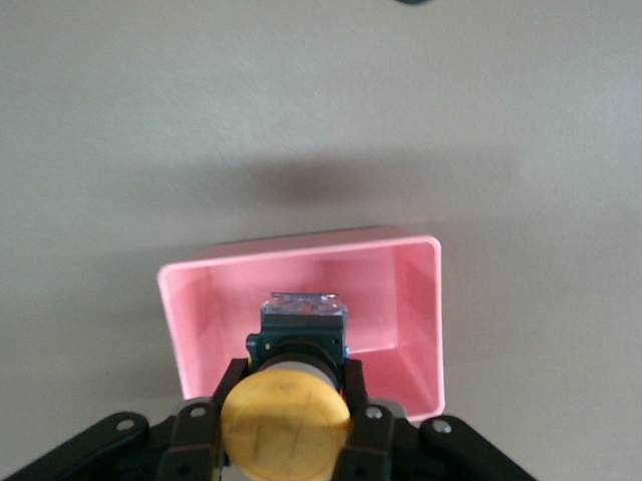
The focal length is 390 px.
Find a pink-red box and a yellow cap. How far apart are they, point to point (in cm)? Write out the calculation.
Pink-red box: pixel (384, 270), depth ≈ 27.4 cm
Yellow cap: pixel (284, 420), depth ≈ 11.2 cm
Difference in the image plane ≈ 6.3 cm
Depth difference = 27.4 - 11.2 = 16.2 cm
Total distance = √(difference in the image plane² + depth difference²) = √(6.3² + 16.2²) = 17.4 cm
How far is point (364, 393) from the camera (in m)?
0.130
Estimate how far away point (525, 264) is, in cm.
28.5
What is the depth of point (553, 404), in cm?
31.4
